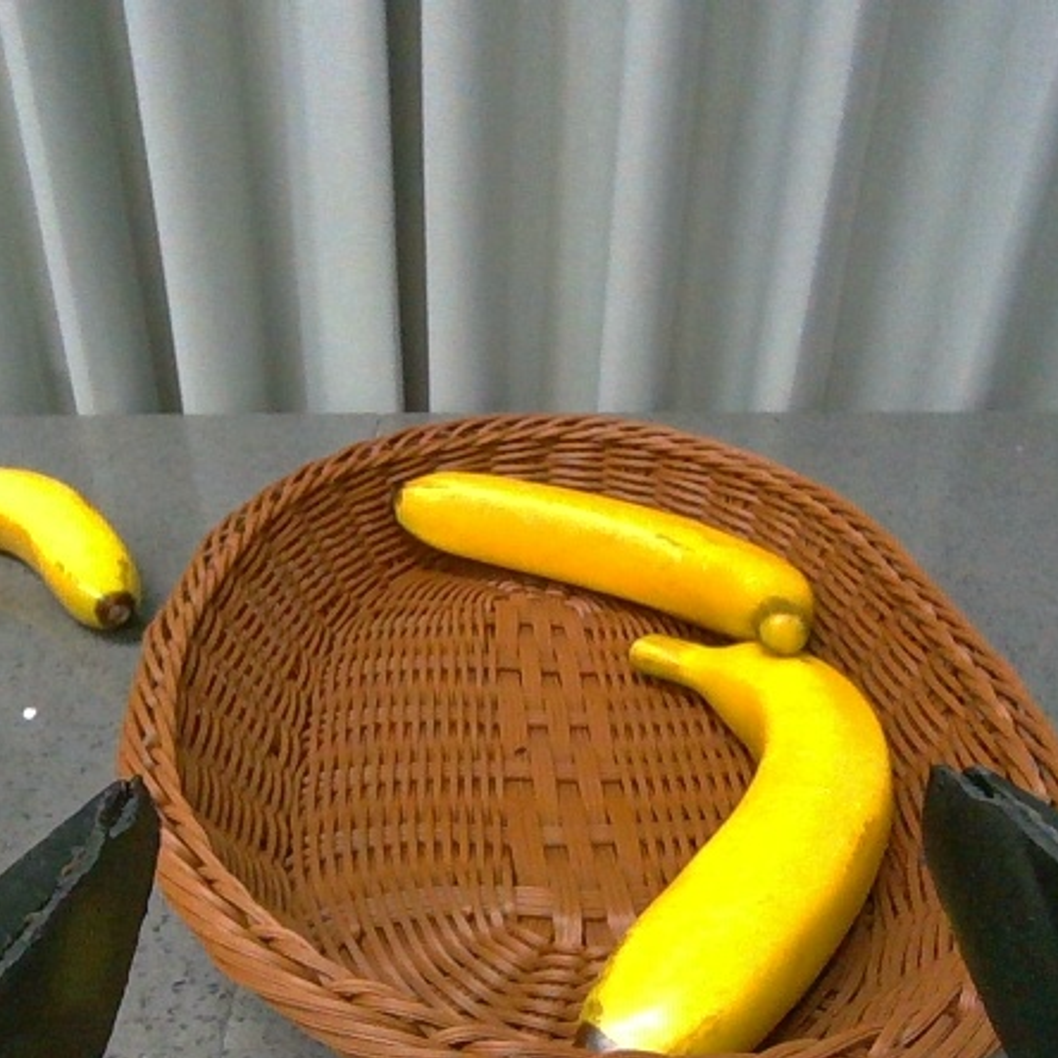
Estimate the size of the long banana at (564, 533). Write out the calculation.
True span ≈ 17.4 cm
Opposite edges: (404, 484), (812, 609)
Span in the image = sqrt((812 - 404)^2 + (609 - 484)^2) = 427 px
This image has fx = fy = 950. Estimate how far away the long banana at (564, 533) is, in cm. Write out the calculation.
Distance = focal length * true span / span in the image = 950 * 17.4 / 427 = 38.7 cm
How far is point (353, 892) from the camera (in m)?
0.274
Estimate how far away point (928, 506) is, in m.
0.522
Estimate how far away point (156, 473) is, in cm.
57.4
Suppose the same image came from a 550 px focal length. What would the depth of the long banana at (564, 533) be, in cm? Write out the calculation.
Distance = focal length * true span / span in the image = 550 * 17.4 / 427 = 22.4 cm
